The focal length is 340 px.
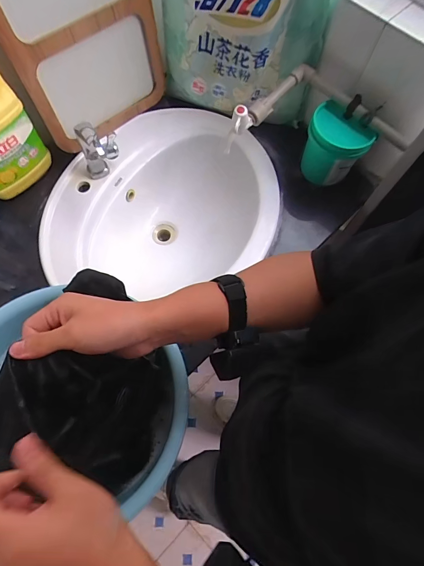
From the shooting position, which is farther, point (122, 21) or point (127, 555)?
point (122, 21)

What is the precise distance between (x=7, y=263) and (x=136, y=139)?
411 mm

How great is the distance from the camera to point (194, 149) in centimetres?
76.2

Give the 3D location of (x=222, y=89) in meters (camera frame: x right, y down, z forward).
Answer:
(0.024, -0.427, 0.744)

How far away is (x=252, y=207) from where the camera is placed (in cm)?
84.2

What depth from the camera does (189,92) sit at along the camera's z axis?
773 millimetres

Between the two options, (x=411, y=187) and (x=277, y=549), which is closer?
(x=277, y=549)

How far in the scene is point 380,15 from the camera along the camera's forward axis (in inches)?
22.10

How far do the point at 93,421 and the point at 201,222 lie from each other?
606mm

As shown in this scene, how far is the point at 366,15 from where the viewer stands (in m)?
0.563

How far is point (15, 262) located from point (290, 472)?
2.004ft

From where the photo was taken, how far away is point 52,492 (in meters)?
0.243

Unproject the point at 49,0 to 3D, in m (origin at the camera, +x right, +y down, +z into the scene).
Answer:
(-0.326, -0.565, 0.676)

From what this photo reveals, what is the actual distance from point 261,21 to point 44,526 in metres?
0.786

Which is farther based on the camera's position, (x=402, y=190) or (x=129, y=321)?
(x=402, y=190)

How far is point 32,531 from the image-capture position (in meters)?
0.227

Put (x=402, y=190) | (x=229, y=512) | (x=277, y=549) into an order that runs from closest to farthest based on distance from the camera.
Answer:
1. (x=277, y=549)
2. (x=229, y=512)
3. (x=402, y=190)

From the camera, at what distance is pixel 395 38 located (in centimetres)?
55.8

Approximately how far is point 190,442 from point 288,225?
914 mm

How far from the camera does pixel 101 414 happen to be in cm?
33.4

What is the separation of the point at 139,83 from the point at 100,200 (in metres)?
0.281

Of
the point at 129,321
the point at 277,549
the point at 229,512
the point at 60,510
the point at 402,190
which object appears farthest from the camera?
the point at 402,190

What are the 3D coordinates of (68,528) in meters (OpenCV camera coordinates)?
(-0.101, 0.173, 0.238)
